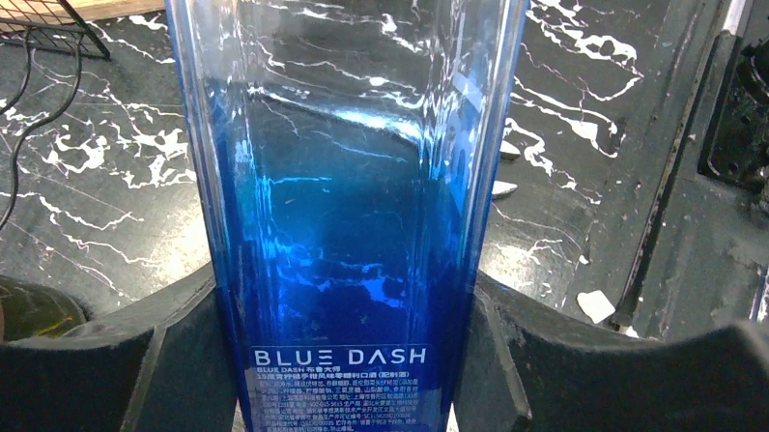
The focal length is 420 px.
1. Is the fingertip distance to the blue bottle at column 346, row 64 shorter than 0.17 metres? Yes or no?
Yes.
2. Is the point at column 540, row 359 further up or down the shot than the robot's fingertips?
Down.
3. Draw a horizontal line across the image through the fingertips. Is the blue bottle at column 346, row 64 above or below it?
Above.
